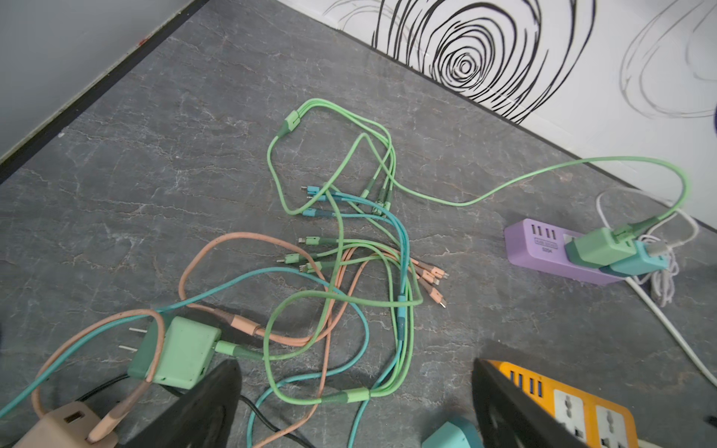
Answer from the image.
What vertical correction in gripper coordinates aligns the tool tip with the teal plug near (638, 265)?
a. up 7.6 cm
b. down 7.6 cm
b.
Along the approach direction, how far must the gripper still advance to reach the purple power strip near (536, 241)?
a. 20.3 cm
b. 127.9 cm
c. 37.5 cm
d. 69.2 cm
a.
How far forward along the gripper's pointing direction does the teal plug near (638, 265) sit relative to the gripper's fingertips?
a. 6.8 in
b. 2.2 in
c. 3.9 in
a.
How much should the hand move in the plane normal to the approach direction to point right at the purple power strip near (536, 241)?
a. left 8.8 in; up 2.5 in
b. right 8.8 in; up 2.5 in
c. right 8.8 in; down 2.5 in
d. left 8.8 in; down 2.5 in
c.
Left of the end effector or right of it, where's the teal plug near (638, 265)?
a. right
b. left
a.
